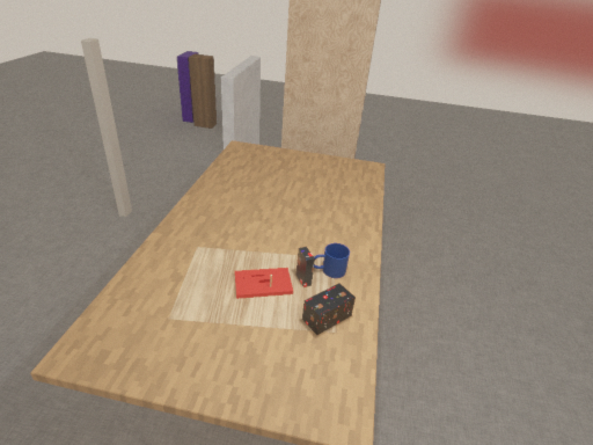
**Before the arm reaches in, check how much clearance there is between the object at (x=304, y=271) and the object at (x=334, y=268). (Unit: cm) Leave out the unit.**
2

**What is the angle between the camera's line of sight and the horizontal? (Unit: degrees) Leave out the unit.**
35

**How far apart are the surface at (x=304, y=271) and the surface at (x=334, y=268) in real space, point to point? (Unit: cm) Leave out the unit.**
10

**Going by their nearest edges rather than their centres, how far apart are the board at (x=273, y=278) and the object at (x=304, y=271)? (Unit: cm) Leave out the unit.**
2

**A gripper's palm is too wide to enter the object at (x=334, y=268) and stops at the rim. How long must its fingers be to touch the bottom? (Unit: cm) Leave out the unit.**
8

